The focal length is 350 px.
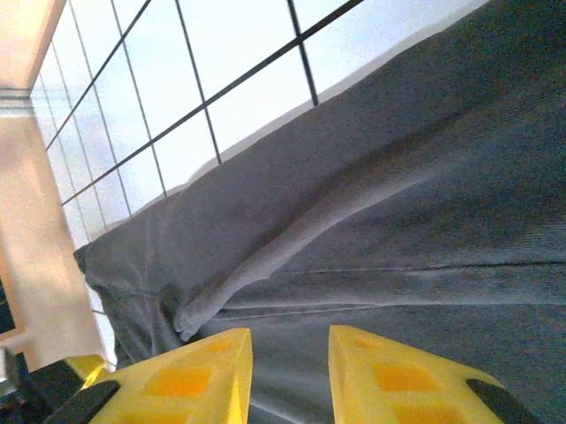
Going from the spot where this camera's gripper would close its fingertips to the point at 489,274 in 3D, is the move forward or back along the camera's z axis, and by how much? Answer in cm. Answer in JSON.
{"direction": "forward", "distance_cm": 5.2}

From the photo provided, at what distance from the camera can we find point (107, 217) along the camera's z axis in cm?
46.6

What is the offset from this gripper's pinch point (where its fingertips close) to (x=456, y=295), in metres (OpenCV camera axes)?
(0.076, 0.002, 0.063)

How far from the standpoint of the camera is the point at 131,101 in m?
0.341

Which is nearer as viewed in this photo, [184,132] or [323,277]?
[323,277]

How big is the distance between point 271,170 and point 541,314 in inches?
5.95

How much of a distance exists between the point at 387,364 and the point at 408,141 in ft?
0.365

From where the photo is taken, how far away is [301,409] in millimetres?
250

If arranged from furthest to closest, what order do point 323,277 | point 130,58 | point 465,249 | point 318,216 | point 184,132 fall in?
1. point 130,58
2. point 184,132
3. point 323,277
4. point 318,216
5. point 465,249

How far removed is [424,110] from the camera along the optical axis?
14.9cm

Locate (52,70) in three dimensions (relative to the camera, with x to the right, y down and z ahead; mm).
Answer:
(-324, -206, 488)

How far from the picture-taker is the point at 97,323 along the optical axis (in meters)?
0.644

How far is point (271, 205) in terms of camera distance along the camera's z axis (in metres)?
0.224

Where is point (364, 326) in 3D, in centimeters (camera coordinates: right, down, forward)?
(4.7, 6.3, 19.8)

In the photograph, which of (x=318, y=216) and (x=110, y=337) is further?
(x=110, y=337)

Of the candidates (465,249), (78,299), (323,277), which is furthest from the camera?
(78,299)

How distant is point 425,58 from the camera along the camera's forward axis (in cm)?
14.2

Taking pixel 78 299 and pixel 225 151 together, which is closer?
pixel 225 151

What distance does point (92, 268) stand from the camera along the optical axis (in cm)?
49.3

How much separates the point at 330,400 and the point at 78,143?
0.461m

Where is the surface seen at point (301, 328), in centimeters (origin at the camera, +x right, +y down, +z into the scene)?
(1.3, 7.6, 23.6)

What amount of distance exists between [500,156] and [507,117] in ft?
0.049

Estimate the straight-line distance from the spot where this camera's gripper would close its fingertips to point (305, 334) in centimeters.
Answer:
14.9

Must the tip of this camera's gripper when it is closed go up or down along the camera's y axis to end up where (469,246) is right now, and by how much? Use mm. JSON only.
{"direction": "up", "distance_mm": 21}

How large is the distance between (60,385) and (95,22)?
0.377 m

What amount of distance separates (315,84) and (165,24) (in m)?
0.159

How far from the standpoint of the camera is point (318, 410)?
24.1 centimetres
